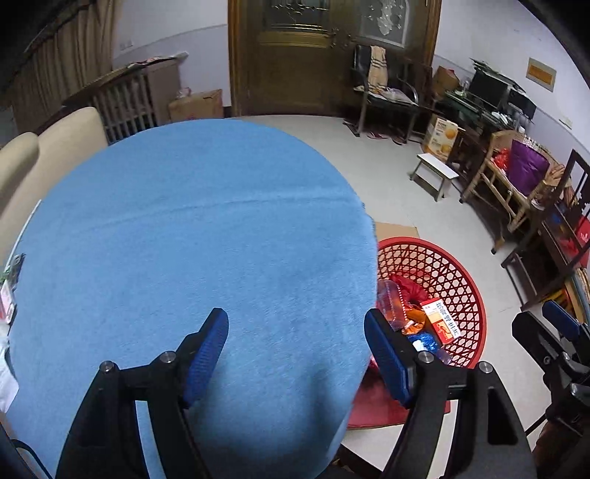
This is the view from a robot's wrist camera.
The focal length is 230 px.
Q1. Range to pixel (254, 349)? Use inches. Number only.
A1. 7.1

Q2. Say the depth of pixel (225, 67). Use inches. Number only.
A2. 66.1

Q3. What's the distance from my viewpoint to pixel (458, 347)? Use inches. Number only.
A3. 10.4

Q4. Tell me how far into the scene pixel (423, 126) sits, measured from the camera. Use inches. Number only.
A4. 79.5

Q5. I want to know how far pixel (263, 174) is from the camera. Use inches. Number only.
A5. 13.5

